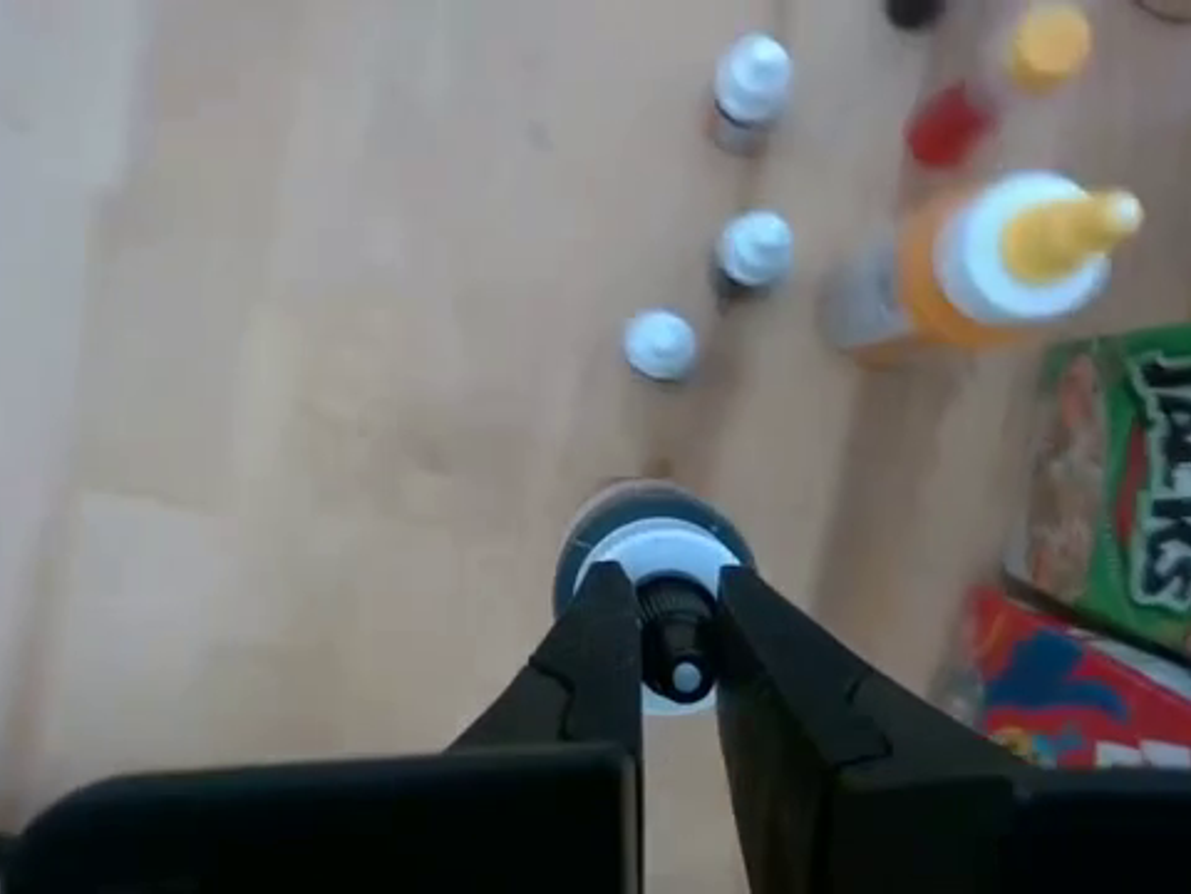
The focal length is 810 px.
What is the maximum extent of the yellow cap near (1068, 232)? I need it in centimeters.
Along its longest axis, the yellow cap near (1068, 232) measures 2.5 cm.

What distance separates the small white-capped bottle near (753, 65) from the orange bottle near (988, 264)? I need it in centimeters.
Taking depth into account, the small white-capped bottle near (753, 65) and the orange bottle near (988, 264) are 8.6 cm apart.

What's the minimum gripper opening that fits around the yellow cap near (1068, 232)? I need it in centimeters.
In reality, the yellow cap near (1068, 232) is 1.1 cm wide.

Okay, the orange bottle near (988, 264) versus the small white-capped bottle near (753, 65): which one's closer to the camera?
For the orange bottle near (988, 264) versus the small white-capped bottle near (753, 65), closer to the camera is the orange bottle.

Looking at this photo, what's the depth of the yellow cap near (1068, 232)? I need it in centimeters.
The yellow cap near (1068, 232) has a depth from the camera of 13.3 cm.

